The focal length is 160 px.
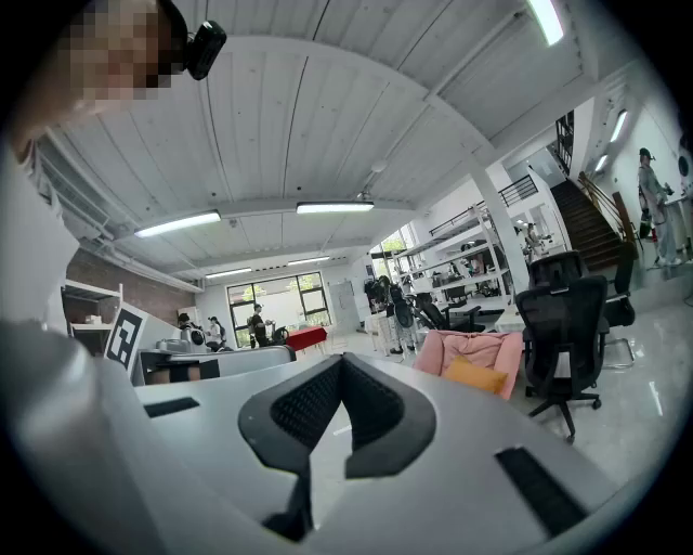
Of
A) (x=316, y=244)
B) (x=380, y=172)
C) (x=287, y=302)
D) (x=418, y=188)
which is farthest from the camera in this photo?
(x=287, y=302)

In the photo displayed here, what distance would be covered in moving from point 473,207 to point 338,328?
4718mm

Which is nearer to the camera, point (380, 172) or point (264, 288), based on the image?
point (380, 172)

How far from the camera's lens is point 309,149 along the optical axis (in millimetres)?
1567

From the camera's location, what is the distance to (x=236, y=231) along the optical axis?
2.698 metres

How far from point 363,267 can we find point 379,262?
569 mm

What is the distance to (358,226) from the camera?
387.0 cm

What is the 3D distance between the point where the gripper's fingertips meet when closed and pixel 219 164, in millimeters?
2240

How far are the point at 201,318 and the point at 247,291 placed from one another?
5.991ft

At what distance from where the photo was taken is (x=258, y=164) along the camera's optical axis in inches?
60.84

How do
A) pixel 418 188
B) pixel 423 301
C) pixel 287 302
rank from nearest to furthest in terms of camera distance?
1. pixel 423 301
2. pixel 418 188
3. pixel 287 302

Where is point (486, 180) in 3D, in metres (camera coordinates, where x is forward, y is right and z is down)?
(1.872, 2.183, -1.455)

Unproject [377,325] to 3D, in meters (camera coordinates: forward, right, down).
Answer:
(2.995, 0.586, 0.983)

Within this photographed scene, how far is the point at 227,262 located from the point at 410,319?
4.154 meters

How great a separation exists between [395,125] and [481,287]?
10.100 ft

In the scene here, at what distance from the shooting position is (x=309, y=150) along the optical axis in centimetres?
157.9

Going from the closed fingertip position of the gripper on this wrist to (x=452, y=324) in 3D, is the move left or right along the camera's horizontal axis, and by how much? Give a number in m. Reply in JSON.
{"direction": "right", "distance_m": 1.241}

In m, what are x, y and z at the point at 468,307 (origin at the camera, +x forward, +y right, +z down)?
(2.232, 1.942, 0.533)

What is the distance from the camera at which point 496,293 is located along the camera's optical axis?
2.257m

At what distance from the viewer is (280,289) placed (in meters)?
5.072

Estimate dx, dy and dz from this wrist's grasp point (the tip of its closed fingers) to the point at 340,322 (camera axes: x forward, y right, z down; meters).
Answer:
(5.071, -0.185, 1.522)

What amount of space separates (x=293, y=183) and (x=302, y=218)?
3.125 feet

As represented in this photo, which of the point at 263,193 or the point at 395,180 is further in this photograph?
the point at 395,180

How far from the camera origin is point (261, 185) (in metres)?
1.888

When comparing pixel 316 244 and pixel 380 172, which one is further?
pixel 316 244

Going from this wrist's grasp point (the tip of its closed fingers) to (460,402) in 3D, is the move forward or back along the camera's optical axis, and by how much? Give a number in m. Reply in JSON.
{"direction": "back", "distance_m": 0.058}

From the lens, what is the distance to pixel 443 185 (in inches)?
102.15
